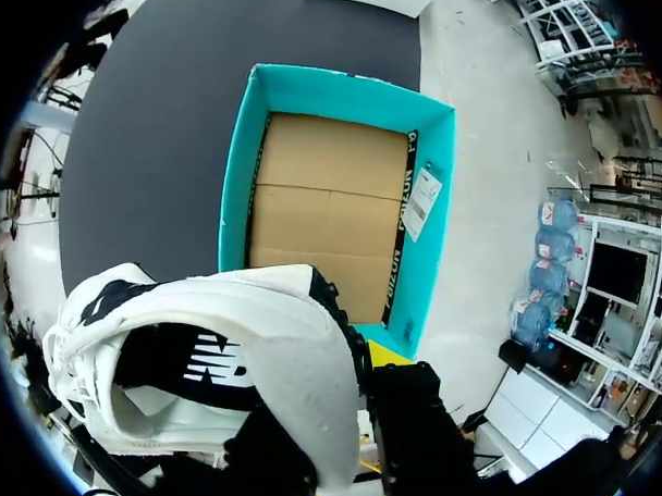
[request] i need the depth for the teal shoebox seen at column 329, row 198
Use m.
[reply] It's about 0.402 m away.
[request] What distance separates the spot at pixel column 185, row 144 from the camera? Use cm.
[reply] Its depth is about 34.6 cm.
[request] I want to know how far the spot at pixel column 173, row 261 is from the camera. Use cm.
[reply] Maybe 37.8 cm.
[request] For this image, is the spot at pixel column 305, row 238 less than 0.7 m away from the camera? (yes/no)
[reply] Yes.
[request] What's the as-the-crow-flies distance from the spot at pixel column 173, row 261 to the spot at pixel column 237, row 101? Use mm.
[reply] 332 mm
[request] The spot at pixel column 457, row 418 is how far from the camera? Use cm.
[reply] Maybe 170.8 cm.
